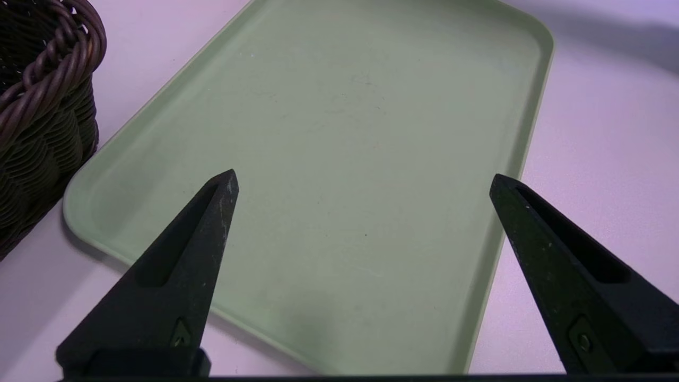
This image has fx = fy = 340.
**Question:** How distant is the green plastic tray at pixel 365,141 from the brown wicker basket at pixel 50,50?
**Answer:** 192 mm

